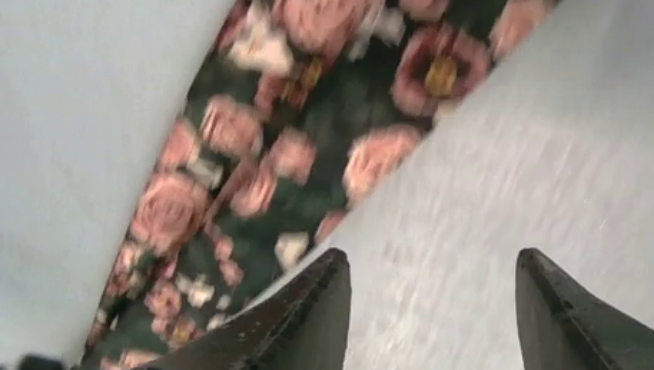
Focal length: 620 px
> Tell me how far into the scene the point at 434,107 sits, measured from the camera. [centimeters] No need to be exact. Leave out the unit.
17
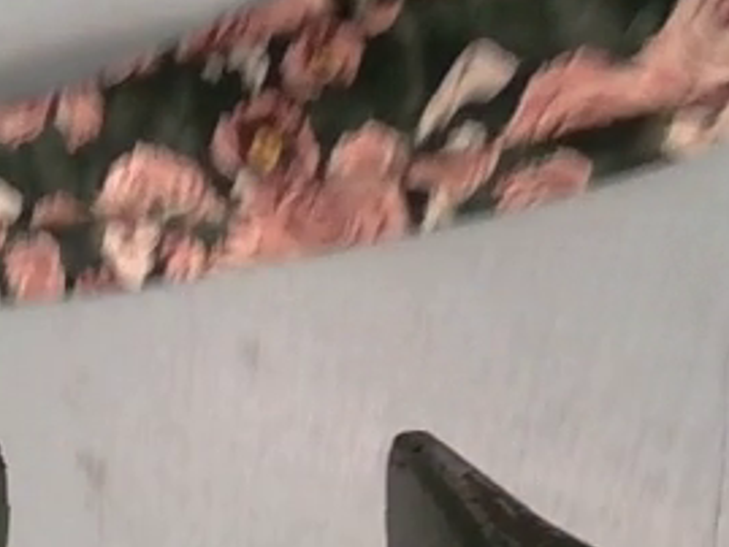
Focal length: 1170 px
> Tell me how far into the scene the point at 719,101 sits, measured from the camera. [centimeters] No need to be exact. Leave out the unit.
23
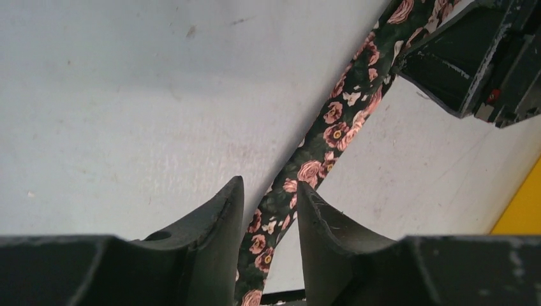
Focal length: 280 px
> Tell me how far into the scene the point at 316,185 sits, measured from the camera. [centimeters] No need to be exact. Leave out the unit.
25
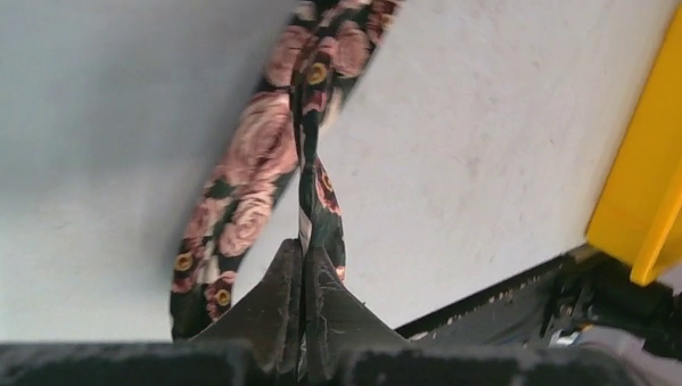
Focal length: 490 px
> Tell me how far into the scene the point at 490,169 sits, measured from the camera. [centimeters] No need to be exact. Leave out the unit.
31
